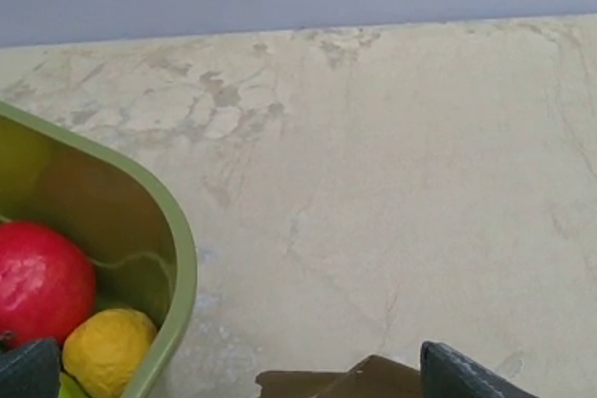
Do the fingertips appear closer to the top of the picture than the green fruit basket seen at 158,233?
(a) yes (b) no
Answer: (b)
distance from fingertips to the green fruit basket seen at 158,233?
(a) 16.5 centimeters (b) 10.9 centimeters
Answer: (a)
